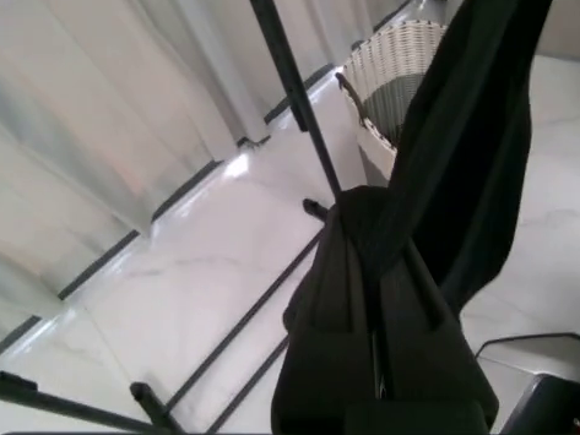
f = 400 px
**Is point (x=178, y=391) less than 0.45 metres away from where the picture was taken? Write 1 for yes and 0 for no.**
0

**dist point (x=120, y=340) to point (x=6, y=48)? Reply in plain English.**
Approximately 0.84 metres.

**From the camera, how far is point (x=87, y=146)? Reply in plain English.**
Roughly 1.27 metres from the viewpoint.

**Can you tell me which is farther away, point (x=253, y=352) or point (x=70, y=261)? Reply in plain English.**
Point (x=70, y=261) is further away.

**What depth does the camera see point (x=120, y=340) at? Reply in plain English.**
The depth is 1.25 metres.

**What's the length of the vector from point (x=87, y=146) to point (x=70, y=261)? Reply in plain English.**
Around 0.40 metres.

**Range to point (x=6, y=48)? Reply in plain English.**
1.05 metres or so.

